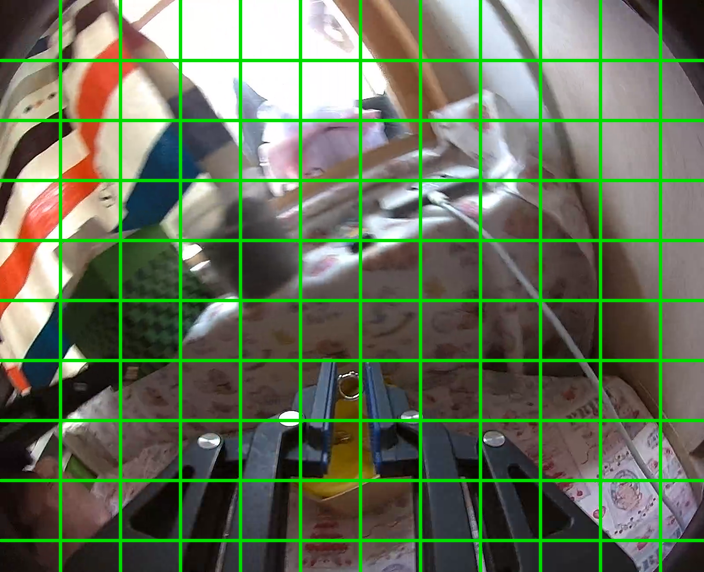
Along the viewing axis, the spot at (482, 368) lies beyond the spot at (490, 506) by 20 cm.
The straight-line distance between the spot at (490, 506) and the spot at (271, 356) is 22 cm.
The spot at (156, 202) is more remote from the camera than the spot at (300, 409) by 15 cm.
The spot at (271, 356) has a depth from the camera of 24 cm.
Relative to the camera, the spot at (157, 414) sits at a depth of 30 cm.
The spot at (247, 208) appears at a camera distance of 20 cm.
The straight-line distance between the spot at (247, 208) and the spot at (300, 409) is 17 cm.
